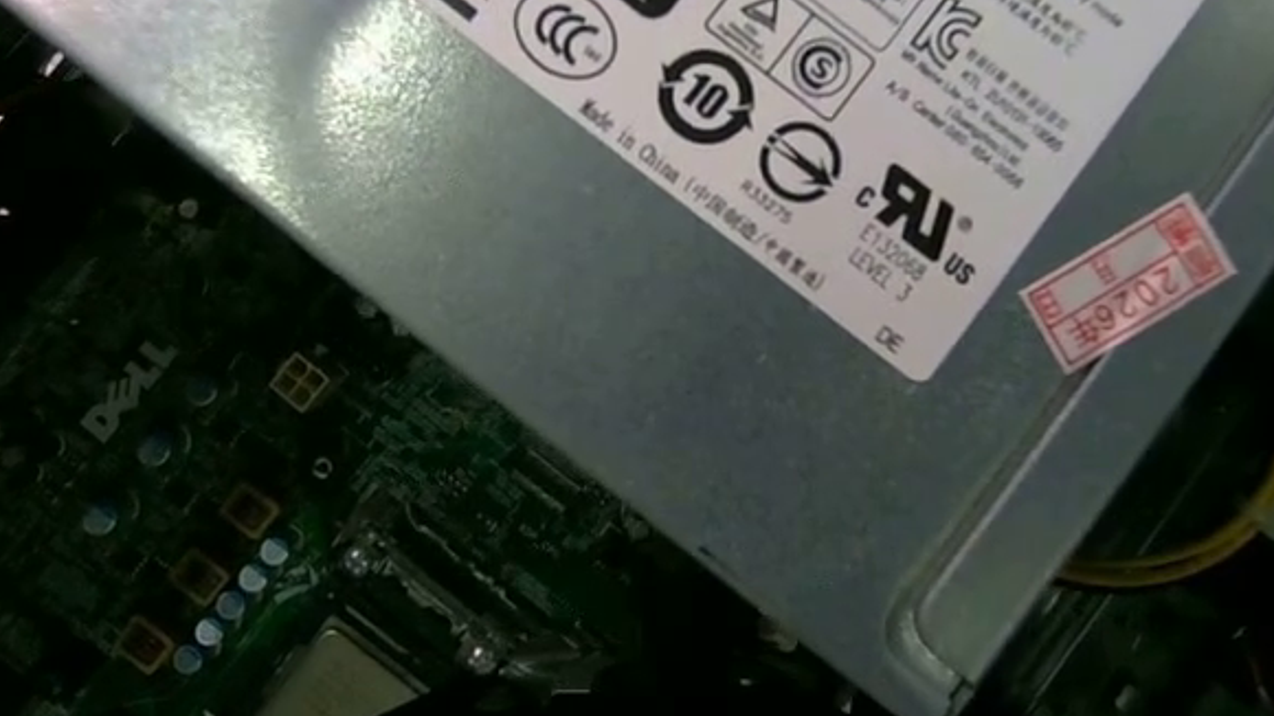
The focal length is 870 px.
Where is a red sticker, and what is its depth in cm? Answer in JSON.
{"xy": [1165, 260], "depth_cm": 6.4}
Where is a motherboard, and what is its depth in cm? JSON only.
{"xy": [229, 519], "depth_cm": 19.1}
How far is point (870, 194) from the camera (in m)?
0.063
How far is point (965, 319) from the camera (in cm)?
6.3
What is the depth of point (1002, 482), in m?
0.062
